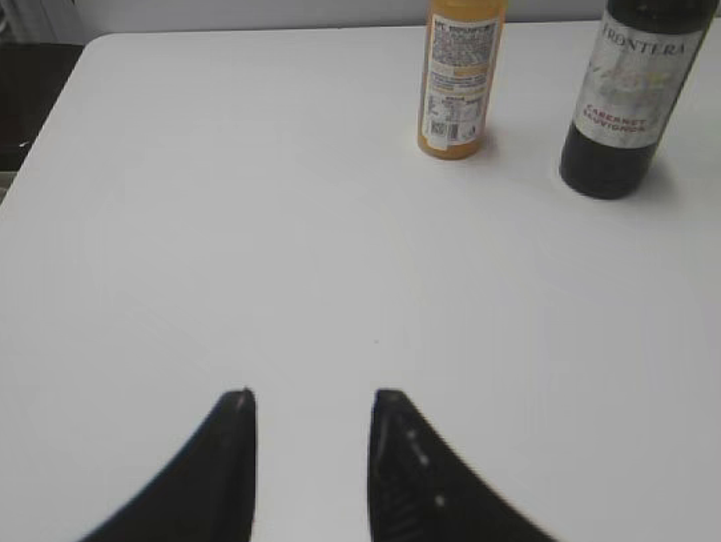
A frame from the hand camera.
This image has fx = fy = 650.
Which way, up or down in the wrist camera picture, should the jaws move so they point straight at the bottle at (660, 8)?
up
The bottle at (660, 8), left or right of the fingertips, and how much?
0.185 metres to the right
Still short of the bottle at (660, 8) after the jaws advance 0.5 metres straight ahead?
no
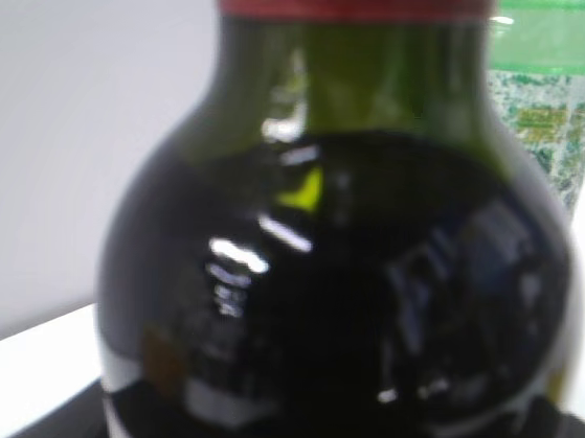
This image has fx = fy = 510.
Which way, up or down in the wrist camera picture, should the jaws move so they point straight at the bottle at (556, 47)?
up
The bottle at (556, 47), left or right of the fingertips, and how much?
0.074 metres to the right
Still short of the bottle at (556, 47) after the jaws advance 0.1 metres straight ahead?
no
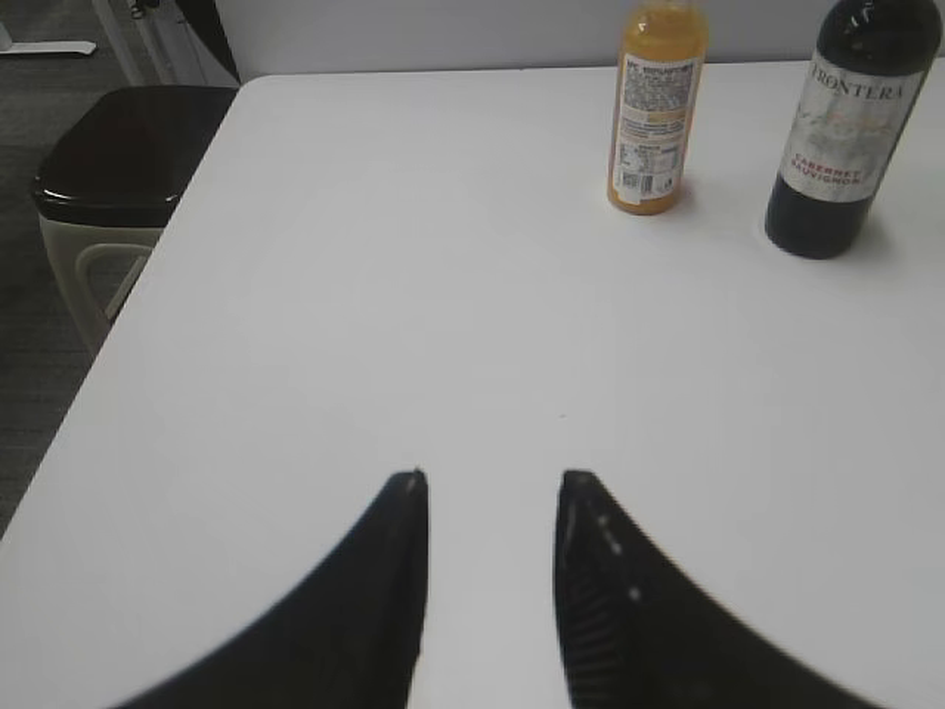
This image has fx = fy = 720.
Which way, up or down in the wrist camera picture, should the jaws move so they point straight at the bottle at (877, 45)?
up
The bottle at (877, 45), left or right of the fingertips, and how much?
0.185 metres to the right
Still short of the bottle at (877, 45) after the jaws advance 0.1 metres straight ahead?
yes
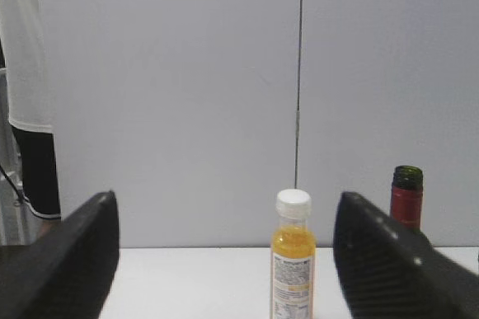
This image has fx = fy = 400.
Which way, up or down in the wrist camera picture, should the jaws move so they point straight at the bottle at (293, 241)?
down
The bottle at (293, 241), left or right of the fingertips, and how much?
0.076 metres to the right
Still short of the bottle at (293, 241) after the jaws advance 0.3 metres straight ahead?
no
